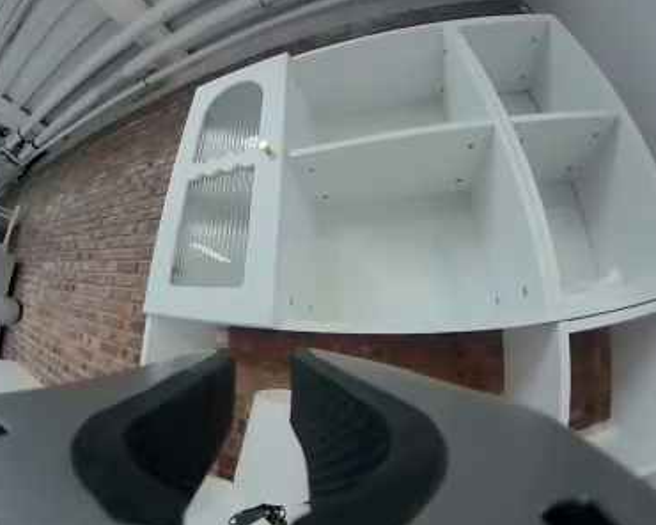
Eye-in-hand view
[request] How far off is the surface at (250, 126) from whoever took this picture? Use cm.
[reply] ~52.3 centimetres
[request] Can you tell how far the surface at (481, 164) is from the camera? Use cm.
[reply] ~51.7 centimetres
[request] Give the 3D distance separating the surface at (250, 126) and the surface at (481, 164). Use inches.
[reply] ~19.6 inches
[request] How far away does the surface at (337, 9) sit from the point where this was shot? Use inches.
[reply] ~36.7 inches
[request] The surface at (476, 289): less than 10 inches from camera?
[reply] No
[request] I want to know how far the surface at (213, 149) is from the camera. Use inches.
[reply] ~21.1 inches
